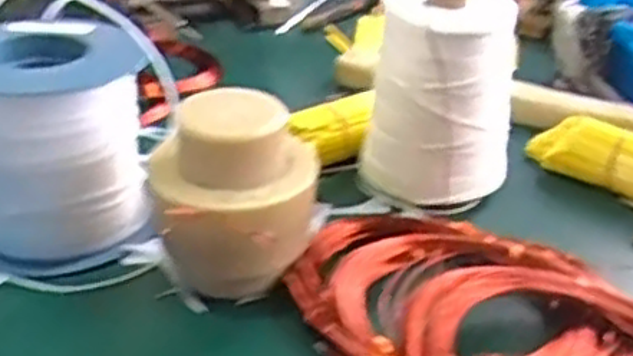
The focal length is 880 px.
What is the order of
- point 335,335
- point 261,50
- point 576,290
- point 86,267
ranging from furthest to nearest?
point 261,50 → point 86,267 → point 576,290 → point 335,335

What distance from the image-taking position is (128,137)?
2.203 ft

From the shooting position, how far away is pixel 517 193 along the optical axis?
29.49 inches

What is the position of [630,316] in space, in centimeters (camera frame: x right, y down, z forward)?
(20.7, 9.1, 56.5)

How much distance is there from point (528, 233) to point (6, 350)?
0.41 metres

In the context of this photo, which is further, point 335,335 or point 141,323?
point 141,323

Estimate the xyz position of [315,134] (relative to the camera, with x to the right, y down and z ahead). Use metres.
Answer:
(-0.001, -0.037, 0.753)

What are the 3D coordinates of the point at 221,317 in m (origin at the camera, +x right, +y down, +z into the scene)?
(-0.063, 0.094, 0.589)

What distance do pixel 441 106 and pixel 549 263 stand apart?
0.472 feet

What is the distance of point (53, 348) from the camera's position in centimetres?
56.2

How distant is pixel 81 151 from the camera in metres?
0.63

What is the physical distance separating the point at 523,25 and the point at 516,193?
16.99 inches

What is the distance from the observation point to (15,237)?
638 millimetres

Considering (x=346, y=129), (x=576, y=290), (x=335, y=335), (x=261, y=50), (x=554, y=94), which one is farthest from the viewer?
(x=261, y=50)

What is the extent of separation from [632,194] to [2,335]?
0.50 meters

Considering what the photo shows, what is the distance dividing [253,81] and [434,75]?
45.0 centimetres

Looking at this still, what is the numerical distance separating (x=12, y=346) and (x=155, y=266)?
117mm

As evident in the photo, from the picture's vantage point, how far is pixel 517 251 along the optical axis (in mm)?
634

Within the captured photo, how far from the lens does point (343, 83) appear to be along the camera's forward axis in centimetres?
96.4

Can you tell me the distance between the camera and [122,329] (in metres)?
0.58

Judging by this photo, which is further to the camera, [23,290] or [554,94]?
[554,94]

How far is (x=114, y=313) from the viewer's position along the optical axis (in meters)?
0.60

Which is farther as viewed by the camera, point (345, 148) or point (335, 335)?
point (345, 148)
